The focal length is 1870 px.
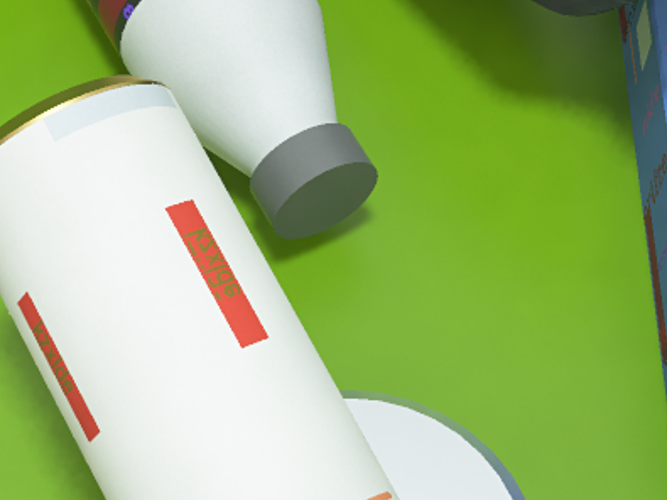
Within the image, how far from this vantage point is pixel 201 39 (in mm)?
469

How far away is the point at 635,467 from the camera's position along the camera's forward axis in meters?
0.468

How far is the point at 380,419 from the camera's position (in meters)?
0.434

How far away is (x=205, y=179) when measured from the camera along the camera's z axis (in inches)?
15.25

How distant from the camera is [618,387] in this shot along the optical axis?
479 millimetres

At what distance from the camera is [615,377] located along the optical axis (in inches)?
18.91

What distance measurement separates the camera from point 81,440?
1.245 feet
